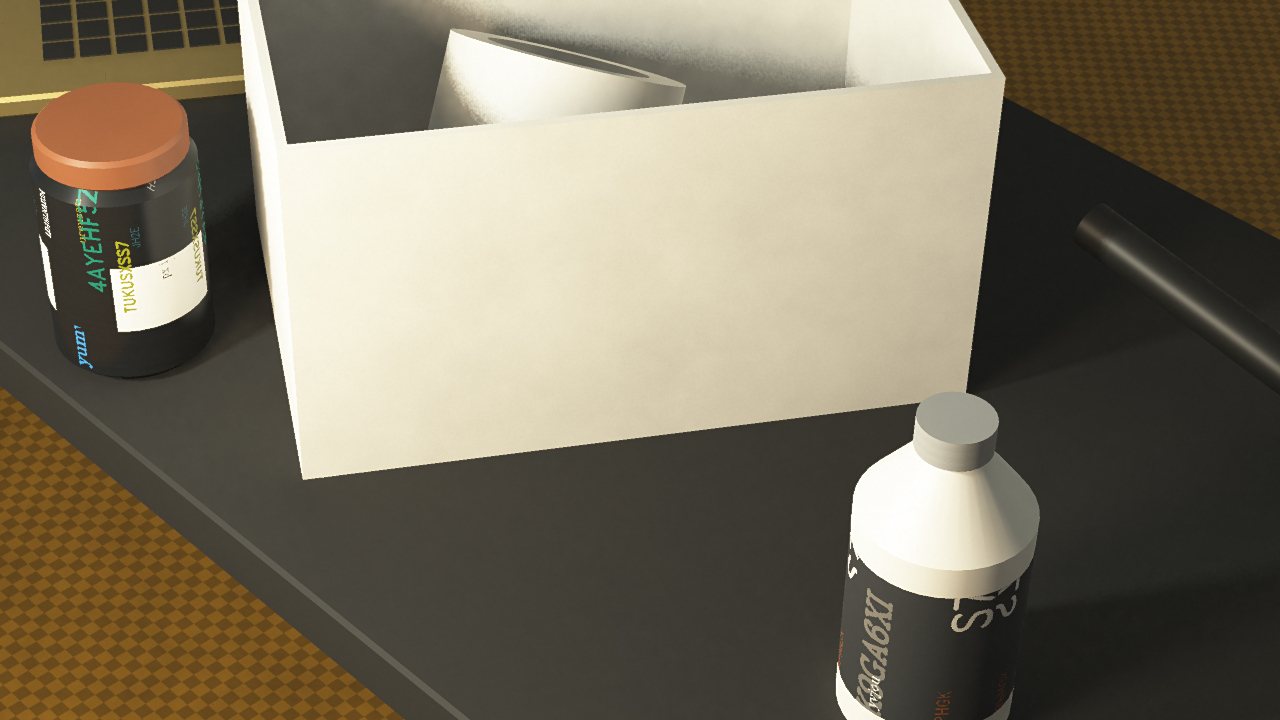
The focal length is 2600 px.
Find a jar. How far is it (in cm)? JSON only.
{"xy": [122, 229], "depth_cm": 111.7}
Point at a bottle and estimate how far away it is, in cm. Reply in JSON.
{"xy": [937, 573], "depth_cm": 94.4}
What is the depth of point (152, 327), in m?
1.15
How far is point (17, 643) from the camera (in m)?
1.95
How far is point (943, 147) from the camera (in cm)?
108.7
